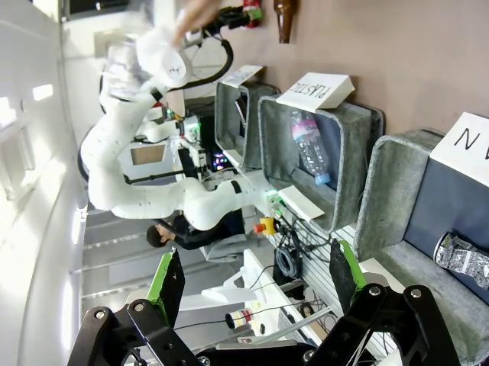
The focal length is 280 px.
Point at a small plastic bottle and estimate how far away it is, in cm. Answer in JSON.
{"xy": [306, 135], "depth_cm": 57.5}
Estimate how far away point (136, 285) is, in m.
3.25
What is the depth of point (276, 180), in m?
0.70
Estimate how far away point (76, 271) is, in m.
3.25
